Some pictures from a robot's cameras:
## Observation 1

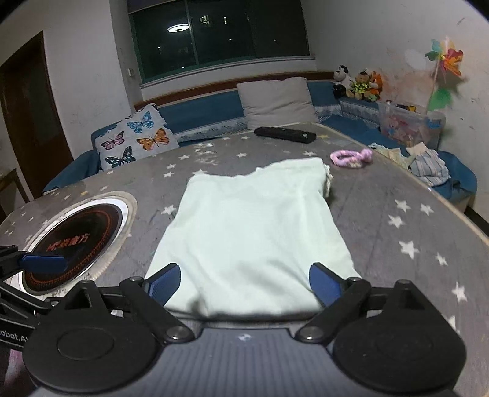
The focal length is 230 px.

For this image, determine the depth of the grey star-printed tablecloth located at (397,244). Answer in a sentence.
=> Relative to the camera, the grey star-printed tablecloth located at (397,244) sits at a depth of 7.5 in.
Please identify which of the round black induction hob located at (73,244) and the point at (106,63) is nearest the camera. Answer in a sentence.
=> Of the round black induction hob located at (73,244) and the point at (106,63), the one in front from the camera's view is the round black induction hob located at (73,244).
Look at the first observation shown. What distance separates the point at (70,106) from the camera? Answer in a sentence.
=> From where the picture was taken, the point at (70,106) is about 59.8 in away.
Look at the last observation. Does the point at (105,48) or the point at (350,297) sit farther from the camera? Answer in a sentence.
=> Of the point at (105,48) and the point at (350,297), the one farther from the camera is the point at (105,48).
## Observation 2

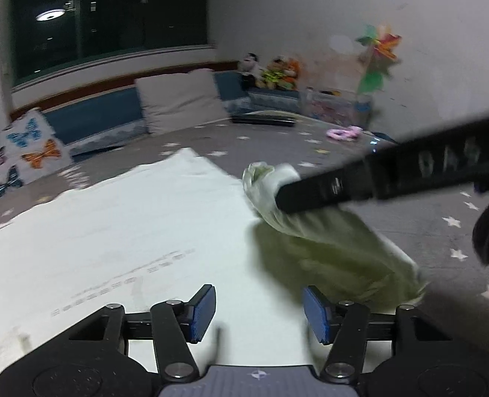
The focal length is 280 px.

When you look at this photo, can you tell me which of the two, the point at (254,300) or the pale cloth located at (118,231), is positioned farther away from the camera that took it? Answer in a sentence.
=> Out of the point at (254,300) and the pale cloth located at (118,231), the one further from the camera is the pale cloth located at (118,231).
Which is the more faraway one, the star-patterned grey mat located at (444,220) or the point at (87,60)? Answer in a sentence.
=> Of the star-patterned grey mat located at (444,220) and the point at (87,60), the one with the larger depth is the point at (87,60).
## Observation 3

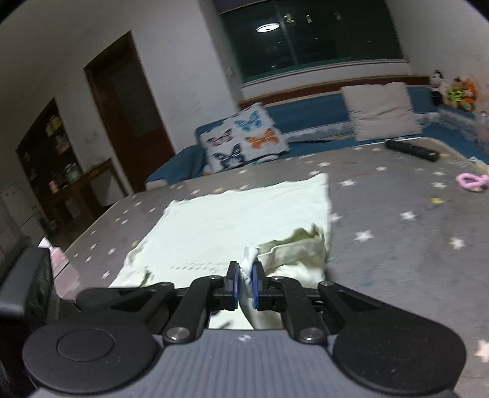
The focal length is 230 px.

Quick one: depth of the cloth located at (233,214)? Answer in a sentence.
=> From the lens, the cloth located at (233,214) is about 17.6 in away.
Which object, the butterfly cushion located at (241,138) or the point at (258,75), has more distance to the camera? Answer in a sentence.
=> In this photo, of the butterfly cushion located at (241,138) and the point at (258,75), the more distant one is the point at (258,75).
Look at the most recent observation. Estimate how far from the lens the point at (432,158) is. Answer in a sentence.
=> The depth of the point at (432,158) is 14.5 in.
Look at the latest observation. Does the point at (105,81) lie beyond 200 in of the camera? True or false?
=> False
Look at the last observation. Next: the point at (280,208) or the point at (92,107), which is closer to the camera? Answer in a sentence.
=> For the point at (280,208) versus the point at (92,107), closer to the camera is the point at (280,208).
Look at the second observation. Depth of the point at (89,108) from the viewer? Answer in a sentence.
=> As far as I can tell, the point at (89,108) is 61.4 in from the camera.
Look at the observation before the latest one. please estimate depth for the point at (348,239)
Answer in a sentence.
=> The camera sees the point at (348,239) at a depth of 5.8 in.
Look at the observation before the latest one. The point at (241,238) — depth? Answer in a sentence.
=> The camera depth at the point at (241,238) is 10.6 in.
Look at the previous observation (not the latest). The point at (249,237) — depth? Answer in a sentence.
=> In camera coordinates, the point at (249,237) has a depth of 10.6 in.
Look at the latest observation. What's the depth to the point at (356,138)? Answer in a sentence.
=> The z-distance from the camera to the point at (356,138) is 62.0 in.
